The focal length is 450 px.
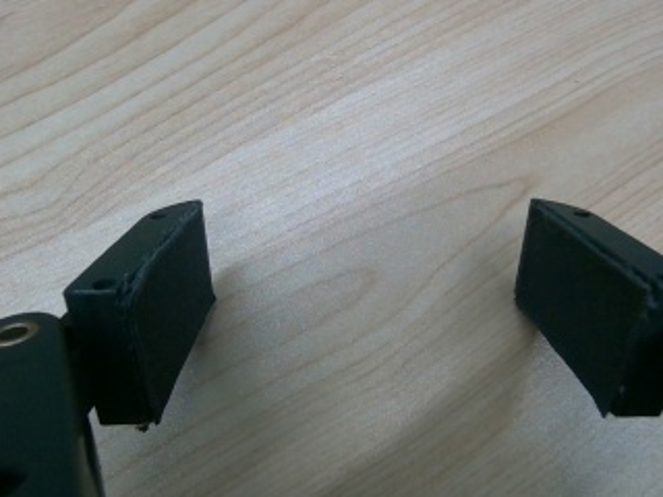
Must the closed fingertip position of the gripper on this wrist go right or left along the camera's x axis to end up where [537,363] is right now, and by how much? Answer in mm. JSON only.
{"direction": "right", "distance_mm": 43}

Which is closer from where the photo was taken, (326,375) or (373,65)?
(326,375)

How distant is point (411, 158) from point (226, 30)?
7.6cm

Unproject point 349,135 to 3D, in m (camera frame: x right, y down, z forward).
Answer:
(0.005, -0.033, 0.131)

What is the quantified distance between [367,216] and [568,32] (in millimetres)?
93

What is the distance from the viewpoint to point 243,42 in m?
0.146

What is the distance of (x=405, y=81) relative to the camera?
0.137 m

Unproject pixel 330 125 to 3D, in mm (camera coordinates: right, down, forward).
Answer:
(0, -36, 133)

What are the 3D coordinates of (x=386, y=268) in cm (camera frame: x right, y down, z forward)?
(1.4, 0.5, 11.5)

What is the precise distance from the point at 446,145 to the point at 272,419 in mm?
86

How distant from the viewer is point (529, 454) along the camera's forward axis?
0.320ft

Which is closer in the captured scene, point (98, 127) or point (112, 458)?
point (112, 458)

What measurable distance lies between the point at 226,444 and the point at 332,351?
31 millimetres

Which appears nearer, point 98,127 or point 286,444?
point 286,444

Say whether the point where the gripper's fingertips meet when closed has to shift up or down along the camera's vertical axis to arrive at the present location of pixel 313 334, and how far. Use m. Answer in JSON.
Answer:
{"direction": "down", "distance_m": 0.025}

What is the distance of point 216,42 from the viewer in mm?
146

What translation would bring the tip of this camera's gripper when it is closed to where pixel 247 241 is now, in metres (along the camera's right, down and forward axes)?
(-0.029, 0.003, 0.010)

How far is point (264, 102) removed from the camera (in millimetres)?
136

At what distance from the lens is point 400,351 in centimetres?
10.7

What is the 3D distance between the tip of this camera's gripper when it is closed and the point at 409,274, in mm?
19

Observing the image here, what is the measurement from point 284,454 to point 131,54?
0.419ft

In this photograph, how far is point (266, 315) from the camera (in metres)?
0.110

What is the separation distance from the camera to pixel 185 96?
13.6 centimetres

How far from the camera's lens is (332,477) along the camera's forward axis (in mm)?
96

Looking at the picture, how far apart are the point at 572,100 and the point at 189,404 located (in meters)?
0.134
